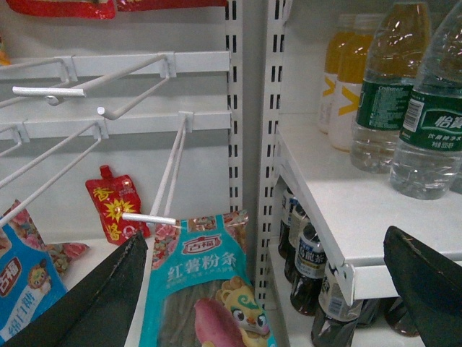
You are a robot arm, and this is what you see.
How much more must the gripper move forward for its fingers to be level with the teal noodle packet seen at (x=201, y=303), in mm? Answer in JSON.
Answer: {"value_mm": 206}
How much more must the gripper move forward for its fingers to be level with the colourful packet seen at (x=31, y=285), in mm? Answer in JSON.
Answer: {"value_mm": 177}
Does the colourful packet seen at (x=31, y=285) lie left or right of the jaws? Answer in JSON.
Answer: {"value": "left"}
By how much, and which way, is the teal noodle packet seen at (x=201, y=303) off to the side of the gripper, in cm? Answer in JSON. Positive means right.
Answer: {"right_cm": -6.4}
